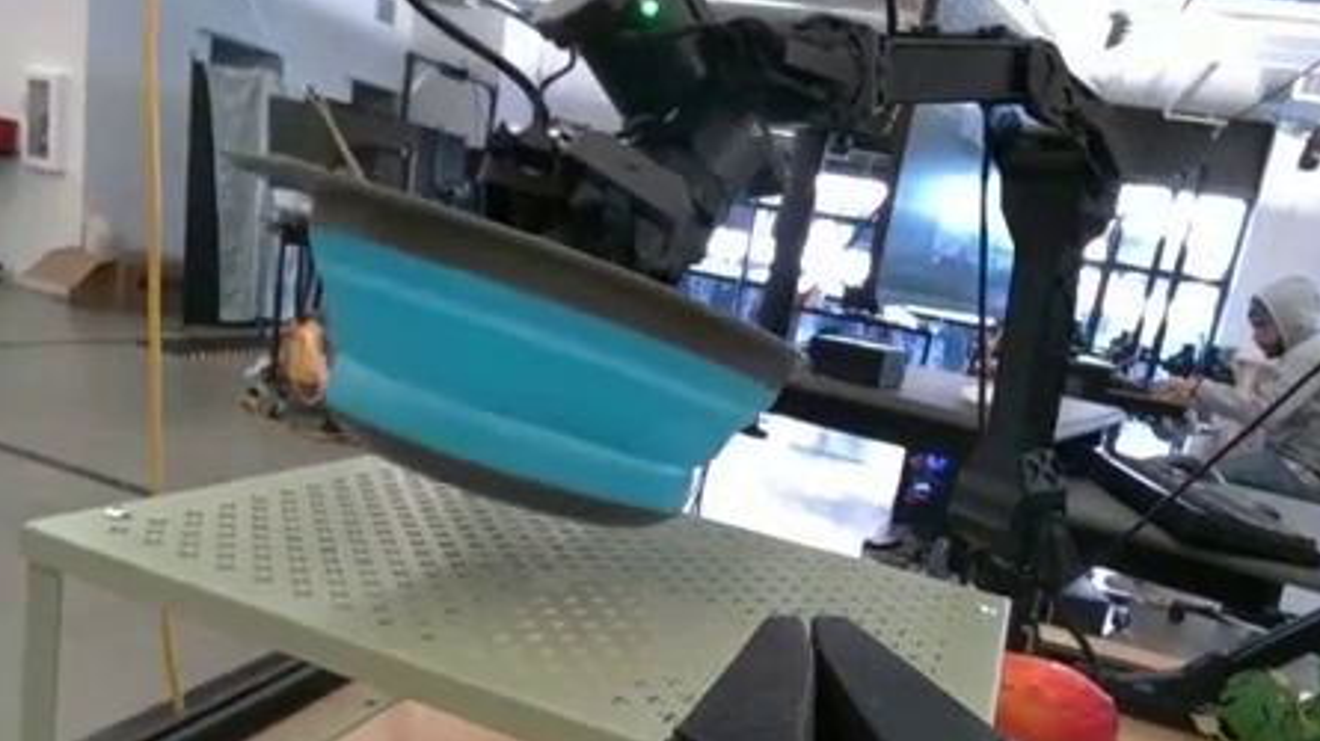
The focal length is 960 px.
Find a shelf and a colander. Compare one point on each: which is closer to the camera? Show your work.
Shelf: pixel (499, 606), depth ~ 32.0 cm
Colander: pixel (526, 354), depth ~ 27.9 cm
Compare the depths: 27.9 < 32.0
Answer: colander
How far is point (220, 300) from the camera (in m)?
4.921
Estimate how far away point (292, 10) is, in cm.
496.2
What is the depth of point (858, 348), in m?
1.317
